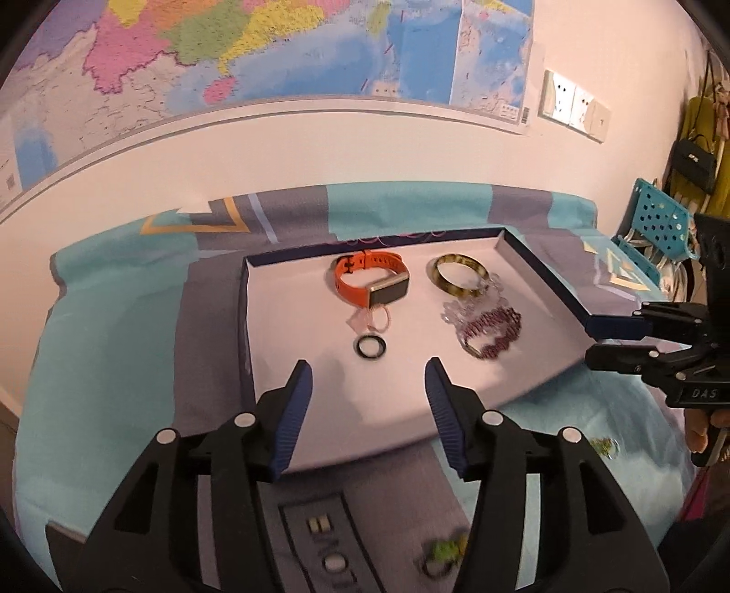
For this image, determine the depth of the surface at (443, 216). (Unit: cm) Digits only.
37.9
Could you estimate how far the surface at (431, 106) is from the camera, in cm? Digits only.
29.0
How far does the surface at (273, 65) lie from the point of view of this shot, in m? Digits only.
0.209
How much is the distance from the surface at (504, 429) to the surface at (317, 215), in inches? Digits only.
12.1
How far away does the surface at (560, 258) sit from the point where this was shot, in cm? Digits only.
33.2
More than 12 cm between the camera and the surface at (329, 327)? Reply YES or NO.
YES.
